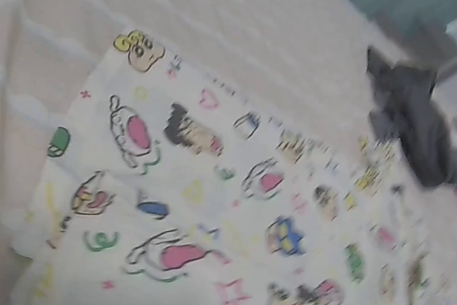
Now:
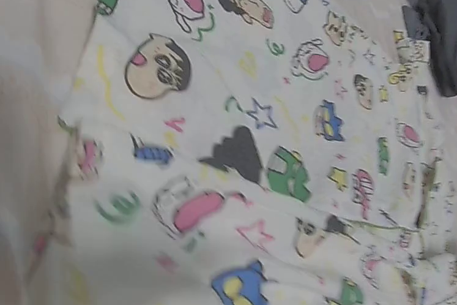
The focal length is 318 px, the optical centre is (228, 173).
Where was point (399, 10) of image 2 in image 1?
[366, 116]
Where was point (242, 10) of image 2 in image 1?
[190, 141]
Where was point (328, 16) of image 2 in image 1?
[282, 136]
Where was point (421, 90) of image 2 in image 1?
[396, 190]
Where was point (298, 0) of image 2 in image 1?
[250, 125]
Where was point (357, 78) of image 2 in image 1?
[318, 190]
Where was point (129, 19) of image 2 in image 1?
[78, 159]
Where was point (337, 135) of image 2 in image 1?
[296, 249]
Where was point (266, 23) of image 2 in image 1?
[215, 151]
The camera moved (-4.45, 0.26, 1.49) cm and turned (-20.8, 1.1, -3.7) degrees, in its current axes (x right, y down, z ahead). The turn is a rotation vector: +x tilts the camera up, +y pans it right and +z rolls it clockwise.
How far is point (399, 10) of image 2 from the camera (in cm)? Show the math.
In image 1: (366, 116)
Lens distortion: too large to triangulate
Estimated depth ≈ 51.0 cm
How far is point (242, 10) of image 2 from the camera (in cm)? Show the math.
In image 1: (190, 141)
Lens distortion: too large to triangulate
Estimated depth ≈ 23.9 cm
